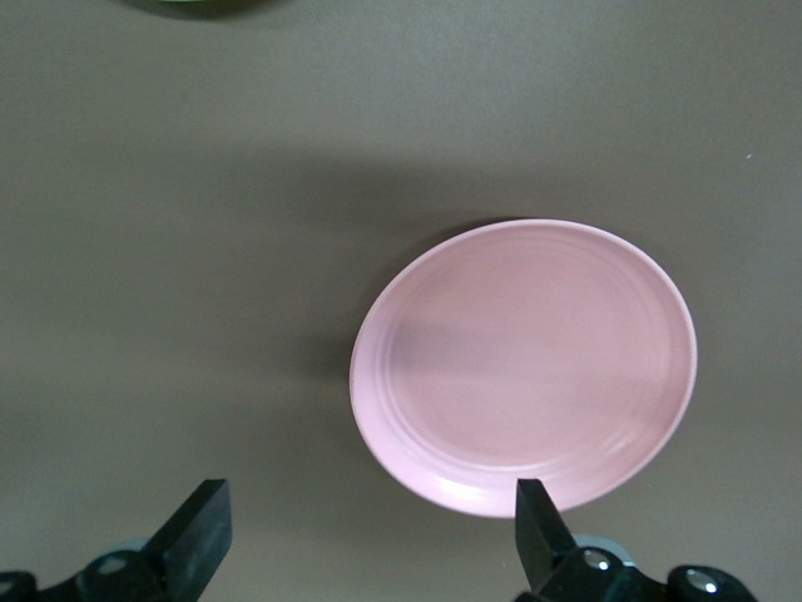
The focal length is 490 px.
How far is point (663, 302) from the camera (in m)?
0.267
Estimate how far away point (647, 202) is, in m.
0.264
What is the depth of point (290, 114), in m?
0.248
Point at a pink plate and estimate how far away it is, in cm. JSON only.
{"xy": [528, 350], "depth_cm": 29.5}
